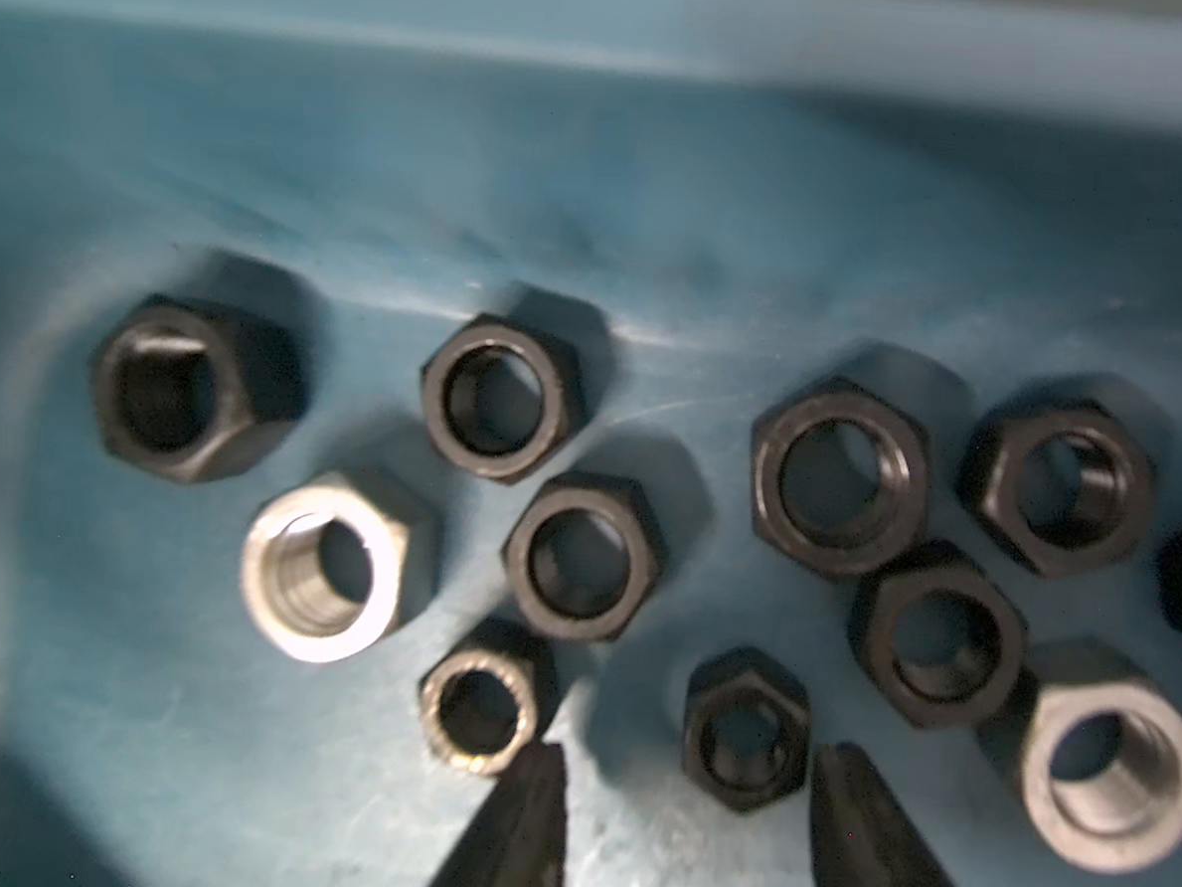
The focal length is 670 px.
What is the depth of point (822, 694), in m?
0.10
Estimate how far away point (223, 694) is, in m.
0.11
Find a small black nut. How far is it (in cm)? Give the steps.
Position in the image: (490, 340)
Edge pixels: (443, 454), (558, 339)
Size in pixels = sqrt((558 - 443)^2 + (454 - 339)^2) = 163 px
Real size: about 2.2 cm
Distance from the camera = focal length * real size / size in pixels = 670 * 2.2 / 163 = 9.0 cm
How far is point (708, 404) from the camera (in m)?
0.10
